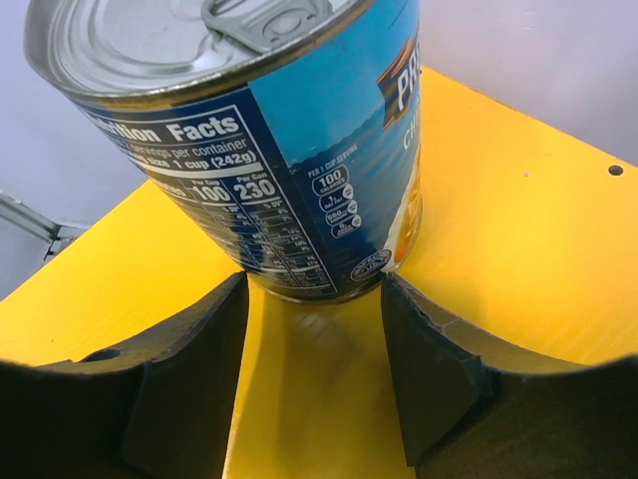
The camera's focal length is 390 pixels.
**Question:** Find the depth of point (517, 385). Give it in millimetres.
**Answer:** 48

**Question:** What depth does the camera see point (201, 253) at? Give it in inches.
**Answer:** 7.1

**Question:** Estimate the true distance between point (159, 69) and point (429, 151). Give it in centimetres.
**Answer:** 13.7

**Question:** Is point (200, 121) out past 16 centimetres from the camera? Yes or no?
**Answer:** no

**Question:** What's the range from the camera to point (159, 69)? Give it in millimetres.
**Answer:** 64

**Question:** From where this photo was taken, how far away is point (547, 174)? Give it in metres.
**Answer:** 0.159

